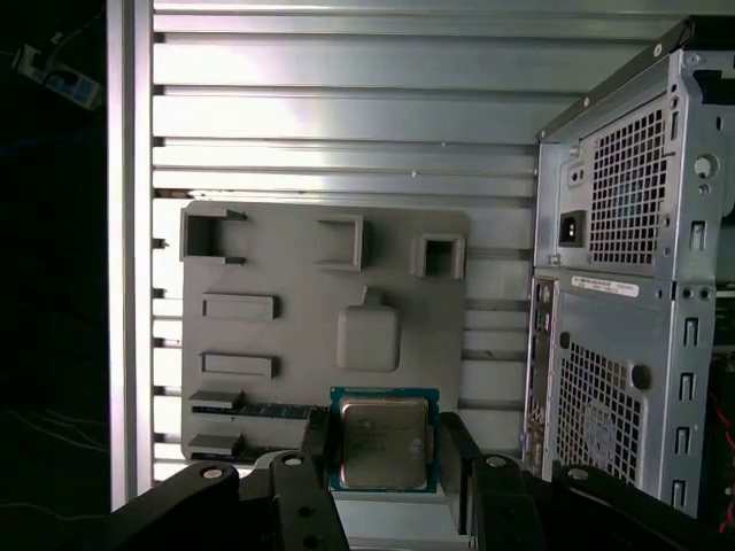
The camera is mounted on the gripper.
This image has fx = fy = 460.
Is the grey tray @ [322, 297] at less than 80 cm from the camera? True or false? True
Could you estimate how far the spot at [167, 341] is from the camera, in centimeters? Tell me briefly. Maybe 36.8 cm.
Give the depth of the spot at [634, 173] relative to the camera. Measure in centimeters. Tell me briefly. Around 23.3 cm.
Which one is closer to the lens, the spot at [484, 361] or the spot at [672, 86], in this image? Tell me briefly. The nearer one is the spot at [672, 86].
Give the depth of the spot at [204, 63] relative to the camera. Measure in centimeters. Tell me briefly. Close to 34.8 cm.
